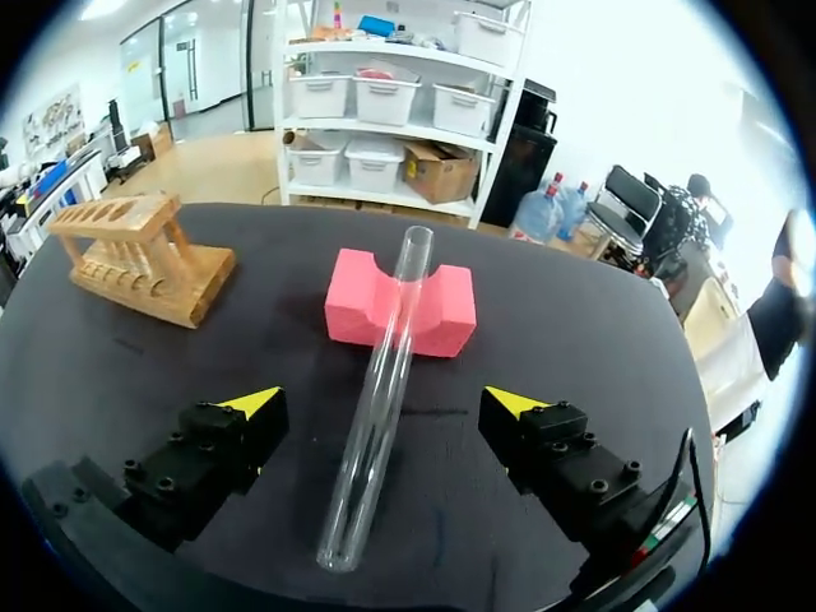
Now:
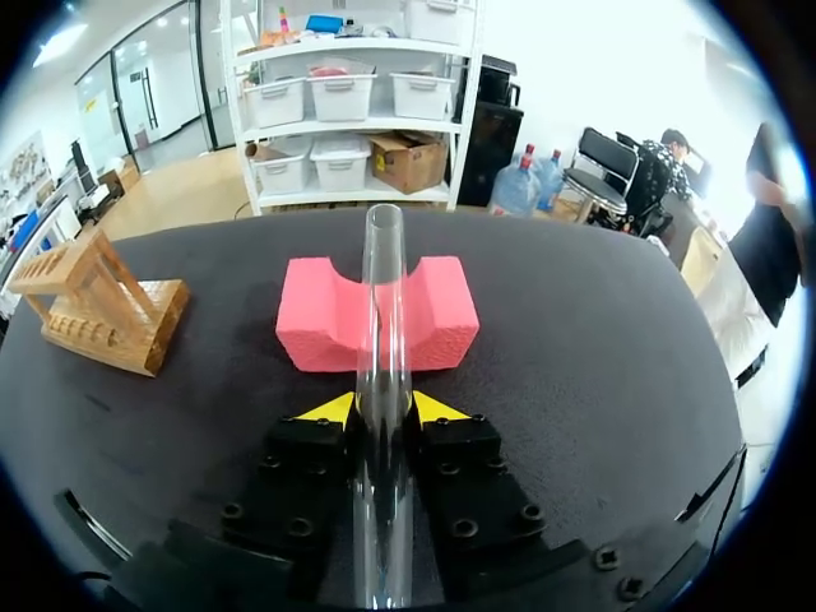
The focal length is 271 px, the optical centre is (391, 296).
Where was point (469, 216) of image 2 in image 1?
[490, 236]
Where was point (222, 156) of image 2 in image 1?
[257, 137]
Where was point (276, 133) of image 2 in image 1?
[314, 125]
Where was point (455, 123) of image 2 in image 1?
[490, 142]
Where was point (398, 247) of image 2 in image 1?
[425, 257]
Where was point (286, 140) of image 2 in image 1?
[323, 133]
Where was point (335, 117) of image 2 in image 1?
[375, 119]
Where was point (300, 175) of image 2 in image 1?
[332, 169]
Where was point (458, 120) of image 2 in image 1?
[492, 139]
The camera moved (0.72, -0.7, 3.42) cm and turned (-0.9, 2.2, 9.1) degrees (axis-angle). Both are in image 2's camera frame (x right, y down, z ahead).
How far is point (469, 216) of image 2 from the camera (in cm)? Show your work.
In image 1: (490, 236)
Lens distortion: small
Without the rotation = (490, 236) rotated by (0.9, -2.2, -9.1) degrees = (468, 218)
Shift in y = 218 - 216 = 2 px, too small to triangulate
Depth: about 22.4 cm
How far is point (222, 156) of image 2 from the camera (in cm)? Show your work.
In image 1: (257, 137)
Lens distortion: too large to triangulate
Depth: about 227.8 cm
